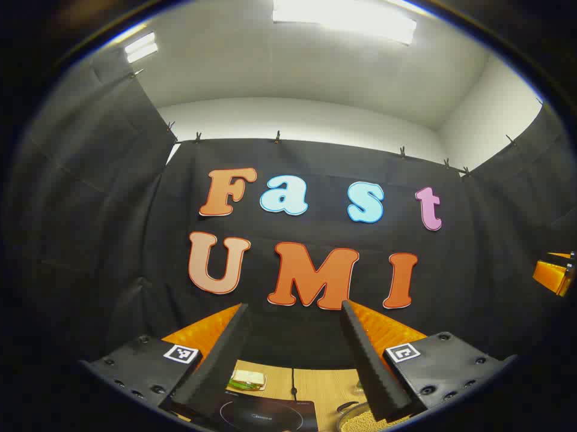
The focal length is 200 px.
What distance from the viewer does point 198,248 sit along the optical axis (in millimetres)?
814

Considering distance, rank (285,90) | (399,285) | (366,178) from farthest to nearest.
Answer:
(285,90) > (366,178) > (399,285)

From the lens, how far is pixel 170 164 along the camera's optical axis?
99.1cm

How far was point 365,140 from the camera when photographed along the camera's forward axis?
1714 mm

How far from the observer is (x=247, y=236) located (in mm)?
813

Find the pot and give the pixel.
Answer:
(363, 420)

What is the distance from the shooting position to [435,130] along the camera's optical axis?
1.688m

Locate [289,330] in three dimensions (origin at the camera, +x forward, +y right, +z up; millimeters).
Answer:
(679, 3, -552)

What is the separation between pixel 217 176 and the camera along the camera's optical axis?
947mm

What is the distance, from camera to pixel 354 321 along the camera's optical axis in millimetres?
108

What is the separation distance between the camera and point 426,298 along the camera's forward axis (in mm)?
621

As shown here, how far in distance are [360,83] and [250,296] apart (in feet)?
7.661

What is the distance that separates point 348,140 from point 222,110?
1.539m

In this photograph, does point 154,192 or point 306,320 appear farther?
point 154,192

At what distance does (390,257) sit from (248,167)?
0.838 meters

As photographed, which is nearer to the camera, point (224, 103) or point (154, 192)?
point (154, 192)

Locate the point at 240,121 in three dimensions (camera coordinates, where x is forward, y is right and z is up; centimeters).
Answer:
(186.9, -54.2, 120.5)

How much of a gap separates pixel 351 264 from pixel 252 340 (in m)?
0.575
